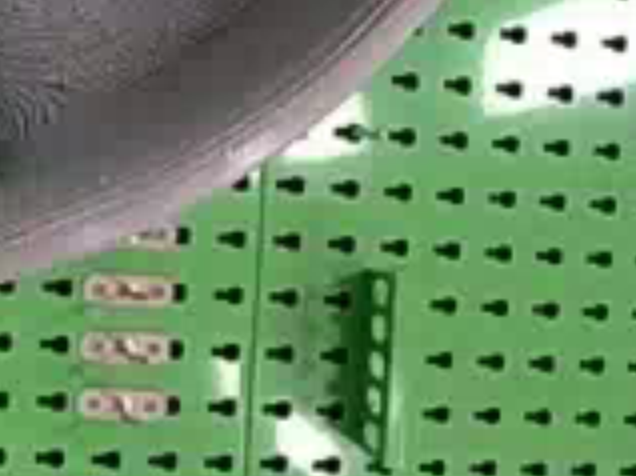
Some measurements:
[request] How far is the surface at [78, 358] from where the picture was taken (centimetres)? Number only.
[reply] 72.0
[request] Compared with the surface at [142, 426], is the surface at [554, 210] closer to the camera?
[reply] No
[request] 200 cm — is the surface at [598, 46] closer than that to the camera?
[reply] Yes
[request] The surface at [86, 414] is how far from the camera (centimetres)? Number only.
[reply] 72.2
